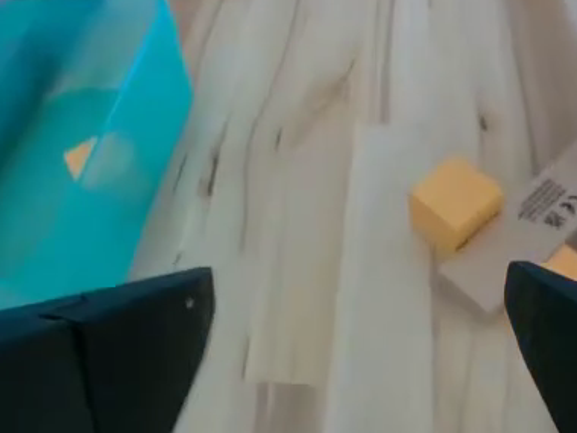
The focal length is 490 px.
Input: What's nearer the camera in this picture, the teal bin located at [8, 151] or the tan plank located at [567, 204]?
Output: tan plank
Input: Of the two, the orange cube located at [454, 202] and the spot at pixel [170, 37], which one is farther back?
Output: spot at pixel [170, 37]
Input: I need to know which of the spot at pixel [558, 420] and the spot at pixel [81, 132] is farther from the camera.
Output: spot at pixel [81, 132]
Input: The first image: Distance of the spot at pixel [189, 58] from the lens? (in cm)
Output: 35.1
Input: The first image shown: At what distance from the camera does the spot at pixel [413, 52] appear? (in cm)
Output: 31.1
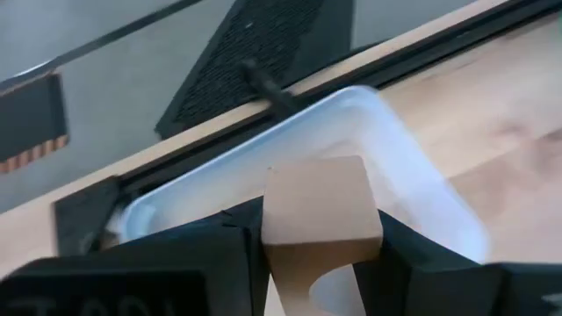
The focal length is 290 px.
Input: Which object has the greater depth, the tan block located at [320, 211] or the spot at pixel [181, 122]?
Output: spot at pixel [181, 122]
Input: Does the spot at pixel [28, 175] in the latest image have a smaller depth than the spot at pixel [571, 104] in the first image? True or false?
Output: False.
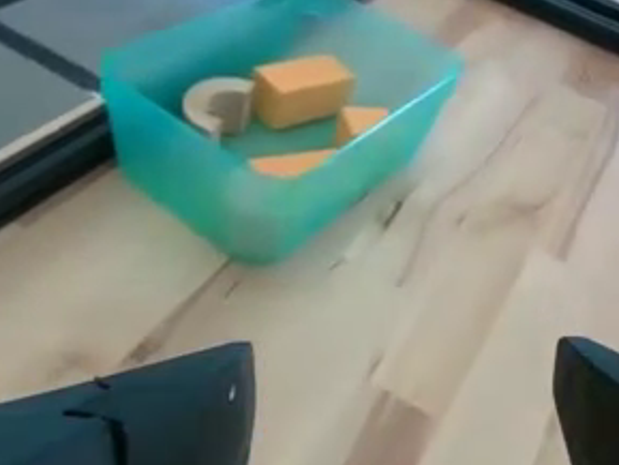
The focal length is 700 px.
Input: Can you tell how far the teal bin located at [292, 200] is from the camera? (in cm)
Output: 32.2
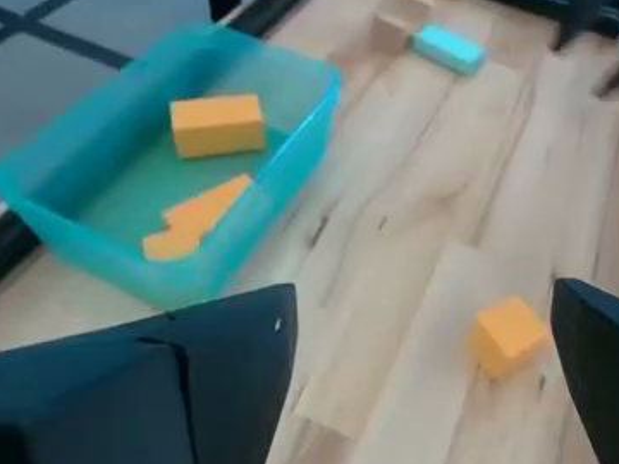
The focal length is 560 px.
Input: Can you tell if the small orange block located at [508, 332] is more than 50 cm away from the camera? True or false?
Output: False.
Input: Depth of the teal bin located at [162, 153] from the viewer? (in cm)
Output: 41.0
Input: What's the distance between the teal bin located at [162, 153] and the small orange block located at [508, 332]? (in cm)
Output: 26.6
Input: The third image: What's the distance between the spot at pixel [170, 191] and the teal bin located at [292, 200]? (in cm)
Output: 7.5
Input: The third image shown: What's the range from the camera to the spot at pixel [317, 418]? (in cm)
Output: 30.1
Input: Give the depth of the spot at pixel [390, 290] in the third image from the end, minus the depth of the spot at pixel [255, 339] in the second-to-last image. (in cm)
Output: -26.1
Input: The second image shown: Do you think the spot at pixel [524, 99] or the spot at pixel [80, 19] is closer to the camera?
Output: spot at pixel [524, 99]
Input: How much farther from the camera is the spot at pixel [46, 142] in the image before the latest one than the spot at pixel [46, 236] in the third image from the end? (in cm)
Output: 12.1
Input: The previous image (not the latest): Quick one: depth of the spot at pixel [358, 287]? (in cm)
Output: 36.2
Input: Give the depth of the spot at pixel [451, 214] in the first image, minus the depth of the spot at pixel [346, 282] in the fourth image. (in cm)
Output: -13.5
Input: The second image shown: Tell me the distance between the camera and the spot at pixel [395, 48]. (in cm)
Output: 25.5
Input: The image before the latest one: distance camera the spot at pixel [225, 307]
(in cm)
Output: 33.6
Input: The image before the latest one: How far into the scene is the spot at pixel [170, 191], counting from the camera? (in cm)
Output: 36.1
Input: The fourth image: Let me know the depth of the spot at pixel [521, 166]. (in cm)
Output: 41.4
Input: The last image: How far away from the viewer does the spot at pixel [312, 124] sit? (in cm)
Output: 35.6
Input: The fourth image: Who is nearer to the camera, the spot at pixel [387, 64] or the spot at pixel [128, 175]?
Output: spot at pixel [128, 175]
